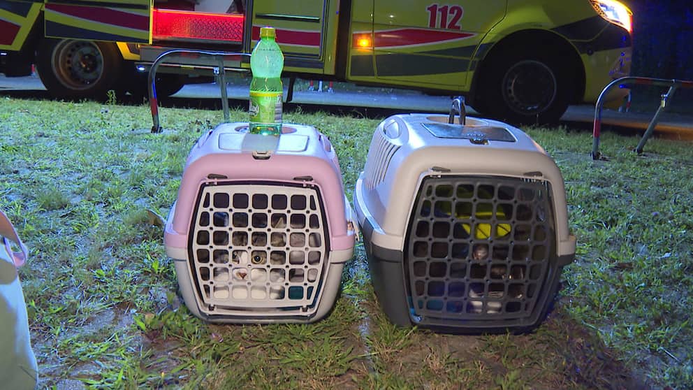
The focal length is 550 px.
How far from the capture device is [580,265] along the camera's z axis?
2369 millimetres

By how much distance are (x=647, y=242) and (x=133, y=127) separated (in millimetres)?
3843

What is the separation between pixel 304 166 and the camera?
5.33 ft

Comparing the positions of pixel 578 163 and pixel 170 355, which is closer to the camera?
pixel 170 355

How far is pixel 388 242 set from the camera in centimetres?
165

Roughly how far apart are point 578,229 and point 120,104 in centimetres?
501

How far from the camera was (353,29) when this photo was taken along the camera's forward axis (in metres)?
5.58

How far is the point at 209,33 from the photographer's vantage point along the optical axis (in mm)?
6102

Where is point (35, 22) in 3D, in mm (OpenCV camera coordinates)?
(-3340, -1859, 5883)

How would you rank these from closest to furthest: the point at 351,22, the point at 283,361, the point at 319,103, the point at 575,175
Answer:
the point at 283,361 → the point at 575,175 → the point at 351,22 → the point at 319,103

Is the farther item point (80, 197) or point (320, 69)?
point (320, 69)

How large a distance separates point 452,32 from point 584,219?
125 inches

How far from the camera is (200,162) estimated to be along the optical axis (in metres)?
1.60

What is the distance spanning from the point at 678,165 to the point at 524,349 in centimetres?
337

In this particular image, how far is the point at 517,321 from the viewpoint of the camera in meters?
1.75

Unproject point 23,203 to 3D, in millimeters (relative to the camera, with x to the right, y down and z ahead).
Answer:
(-1592, 40, 2695)

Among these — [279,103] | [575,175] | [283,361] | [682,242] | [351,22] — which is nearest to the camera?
[283,361]

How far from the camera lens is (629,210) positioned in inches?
120

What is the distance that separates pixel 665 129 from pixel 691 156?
2.51m

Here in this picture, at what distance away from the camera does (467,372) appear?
158 centimetres

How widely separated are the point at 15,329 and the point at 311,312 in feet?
2.66

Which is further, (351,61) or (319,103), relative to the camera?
(319,103)

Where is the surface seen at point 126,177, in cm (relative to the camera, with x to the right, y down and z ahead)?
(-127, -10, 316)
